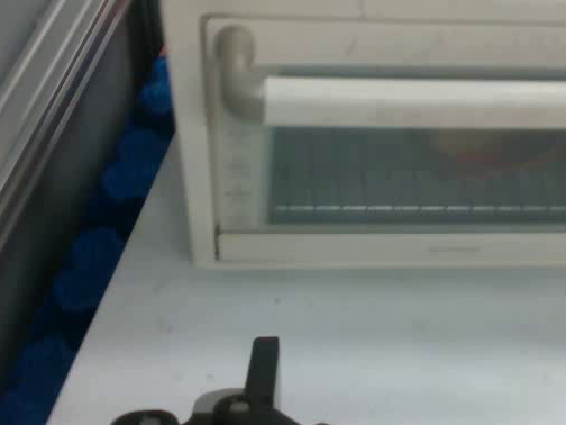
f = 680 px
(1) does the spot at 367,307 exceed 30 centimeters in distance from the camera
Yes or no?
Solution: Yes.
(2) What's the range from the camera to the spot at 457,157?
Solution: Its depth is about 50.9 centimeters.
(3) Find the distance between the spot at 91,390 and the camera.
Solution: Close to 54.0 centimeters.
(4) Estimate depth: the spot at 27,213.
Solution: It's about 73.0 centimeters away.
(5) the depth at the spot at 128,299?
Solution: Depth: 58.3 centimeters.
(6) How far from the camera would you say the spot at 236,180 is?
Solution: Approximately 48.4 centimeters.
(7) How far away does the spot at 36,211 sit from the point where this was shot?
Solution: Looks like 75.5 centimeters.
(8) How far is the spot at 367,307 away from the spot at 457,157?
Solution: About 15.7 centimeters.
